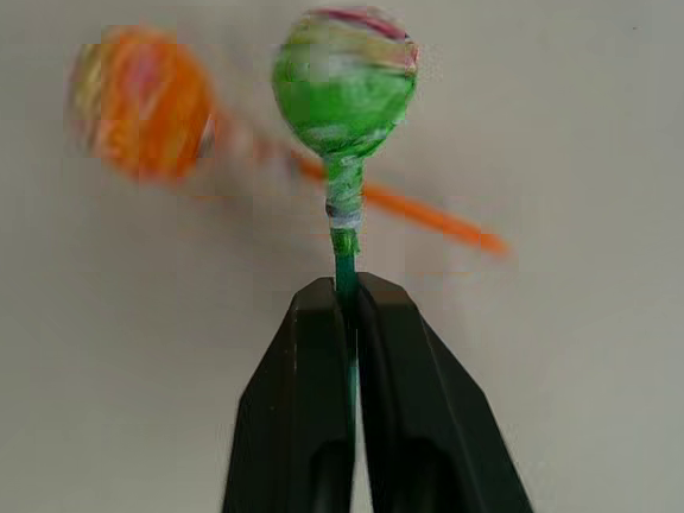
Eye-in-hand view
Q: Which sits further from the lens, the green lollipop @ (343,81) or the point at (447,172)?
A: the point at (447,172)
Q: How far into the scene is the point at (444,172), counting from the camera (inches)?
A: approximately 4.7 inches
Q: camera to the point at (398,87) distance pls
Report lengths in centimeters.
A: approximately 7.9 centimeters
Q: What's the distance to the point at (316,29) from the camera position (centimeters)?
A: approximately 7.6 centimeters
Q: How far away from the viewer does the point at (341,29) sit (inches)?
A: approximately 3.0 inches
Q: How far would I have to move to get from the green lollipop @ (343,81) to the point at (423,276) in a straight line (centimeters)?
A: approximately 5.7 centimeters
